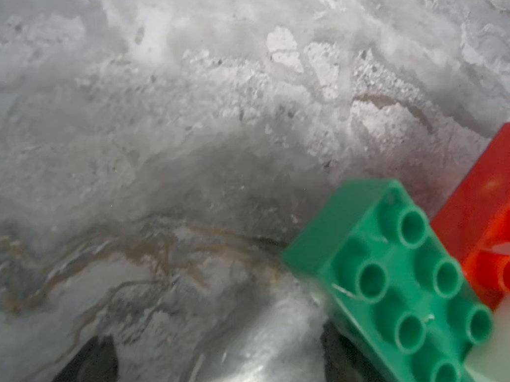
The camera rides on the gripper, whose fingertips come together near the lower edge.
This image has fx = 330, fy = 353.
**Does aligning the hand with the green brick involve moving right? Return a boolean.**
true

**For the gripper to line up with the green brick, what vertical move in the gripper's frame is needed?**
up: 1.5 cm

